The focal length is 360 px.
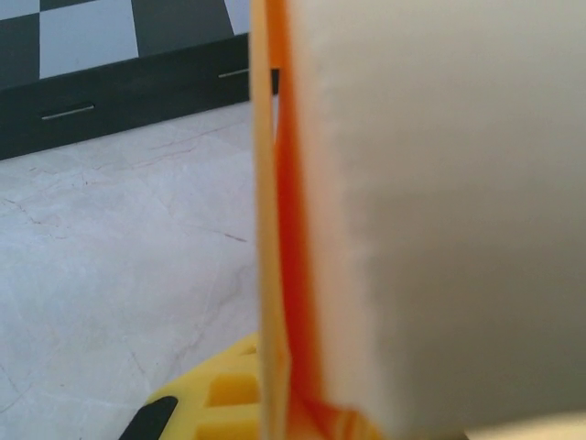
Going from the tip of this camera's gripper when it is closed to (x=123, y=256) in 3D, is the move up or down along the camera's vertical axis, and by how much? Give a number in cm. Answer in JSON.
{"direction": "up", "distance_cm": 2.0}

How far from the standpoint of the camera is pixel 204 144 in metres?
0.175

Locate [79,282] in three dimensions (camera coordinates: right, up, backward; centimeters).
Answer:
(-8.8, -2.6, -15.0)

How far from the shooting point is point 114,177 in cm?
16.9

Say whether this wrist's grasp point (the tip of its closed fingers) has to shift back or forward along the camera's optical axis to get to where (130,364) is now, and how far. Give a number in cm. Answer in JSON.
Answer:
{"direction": "forward", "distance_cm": 4.4}

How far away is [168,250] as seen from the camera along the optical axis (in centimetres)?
15.4

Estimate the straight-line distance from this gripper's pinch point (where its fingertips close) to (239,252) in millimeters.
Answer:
67

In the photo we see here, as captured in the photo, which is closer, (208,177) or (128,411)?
(128,411)

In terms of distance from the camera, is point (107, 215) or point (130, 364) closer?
point (130, 364)

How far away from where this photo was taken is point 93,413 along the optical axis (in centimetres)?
13.1

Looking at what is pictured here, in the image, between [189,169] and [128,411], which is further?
[189,169]

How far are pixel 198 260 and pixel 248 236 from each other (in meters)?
0.024

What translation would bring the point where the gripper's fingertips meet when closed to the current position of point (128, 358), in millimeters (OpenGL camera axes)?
(-62, -18, -45)

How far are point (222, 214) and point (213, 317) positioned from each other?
45mm

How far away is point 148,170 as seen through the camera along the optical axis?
0.170 m

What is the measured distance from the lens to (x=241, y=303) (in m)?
0.145

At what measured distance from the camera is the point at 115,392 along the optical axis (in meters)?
0.133

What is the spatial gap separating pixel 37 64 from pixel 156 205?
7.3 centimetres

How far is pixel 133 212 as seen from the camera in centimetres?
16.2

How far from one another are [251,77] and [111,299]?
118 mm

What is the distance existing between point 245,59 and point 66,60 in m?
0.073

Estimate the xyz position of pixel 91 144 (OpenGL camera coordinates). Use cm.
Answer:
(-9.8, 3.8, -17.7)

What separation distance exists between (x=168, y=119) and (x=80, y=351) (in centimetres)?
11.2

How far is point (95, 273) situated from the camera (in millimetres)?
151

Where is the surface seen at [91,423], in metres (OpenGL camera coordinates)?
(-0.072, -0.074, -0.129)
